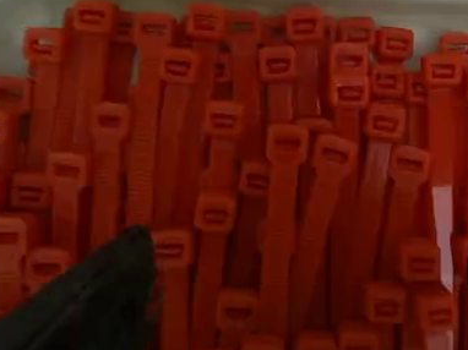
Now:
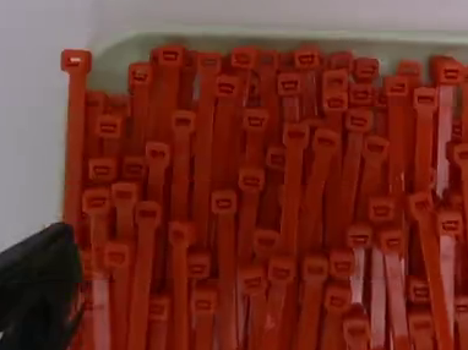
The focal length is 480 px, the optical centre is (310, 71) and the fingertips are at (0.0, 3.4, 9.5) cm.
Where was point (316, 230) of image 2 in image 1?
[317, 294]
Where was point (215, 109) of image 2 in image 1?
[160, 101]
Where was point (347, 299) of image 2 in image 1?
out of view
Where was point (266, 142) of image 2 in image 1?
[240, 153]
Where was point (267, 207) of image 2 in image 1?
[240, 256]
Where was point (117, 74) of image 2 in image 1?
[10, 45]
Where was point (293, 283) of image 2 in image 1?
out of view
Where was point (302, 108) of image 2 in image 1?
[297, 101]
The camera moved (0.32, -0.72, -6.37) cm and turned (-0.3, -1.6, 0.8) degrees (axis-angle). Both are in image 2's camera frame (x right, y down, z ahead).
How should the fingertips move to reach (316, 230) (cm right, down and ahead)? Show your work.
In image 1: (317, 294)
Lens distortion: small
Corrected for the turn = (317, 294) rotated by (0.3, 1.6, -0.8) degrees = (333, 291)
Parallax in y = 291 − 230 = 61 px
Pixels from centre = 291 − 71 = 220 px
Depth = (focal length × move down − pixels from centre × move ahead) ÷ parallax = (480 × (-0.72) − 220 × (-6.37)) ÷ 61 = (-345.6 − (-1401.4)) ÷ 61 = 1055.8 ÷ 61 = 17.3 cm
Right of the camera = (x − centre x) × depth ÷ focal length = (316 − 310) × 17.3 ÷ 480 = 0.2 cm
Down from the camera = (y − centre y) × depth ÷ focal length = (230 − 71) × 17.3 ÷ 480 = 5.7 cm
From the fingertips = (right, down, depth) − fingertips = (0.2, 5.7, 17.3) − (0.0, 3.4, 9.5) = (0.2, 2.3, 7.8) cm
If I closed now, would that point be between the fingertips? no
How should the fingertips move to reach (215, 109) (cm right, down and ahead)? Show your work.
In image 1: (160, 101)
Lens distortion: small
Corrected for the turn = (160, 101) rotated by (0.3, 1.6, -0.8) degrees = (175, 100)
Parallax in x = 175 − 215 = -40 px
Pixels from centre = 175 − 310 = -135 px
Depth = (focal length × move right − pixels from centre × move ahead) ÷ parallax = (480 × 0.32 − (-135) × (-6.37)) ÷ (-40) = (153.6 − 859.95) ÷ (-40) = -706.35 ÷ (-40) = 17.7 cm
Right of the camera = (x − centre x) × depth ÷ focal length = (215 − 310) × 17.7 ÷ 480 = -3.5 cm
Down from the camera = (y − centre y) × depth ÷ focal length = (109 − 71) × 17.7 ÷ 480 = 1.4 cm
From the fingertips = (right, down, depth) − fingertips = (-3.5, 1.4, 17.7) − (0.0, 3.4, 9.5) = (-3.5, -2.0, 8.2) cm
If I closed now, would that point be between the fingertips? no
